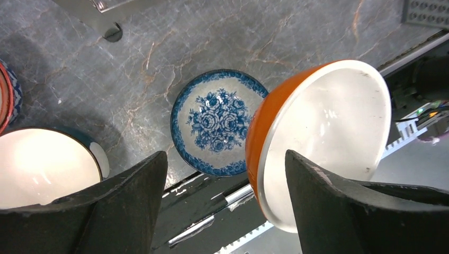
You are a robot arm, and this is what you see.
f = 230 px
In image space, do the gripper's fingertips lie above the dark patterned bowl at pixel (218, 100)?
No.
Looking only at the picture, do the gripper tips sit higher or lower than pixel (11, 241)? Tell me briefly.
The gripper tips are higher in the picture.
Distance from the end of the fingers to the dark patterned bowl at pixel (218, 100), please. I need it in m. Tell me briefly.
The gap is 0.150m.
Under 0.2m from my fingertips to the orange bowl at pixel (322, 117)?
yes
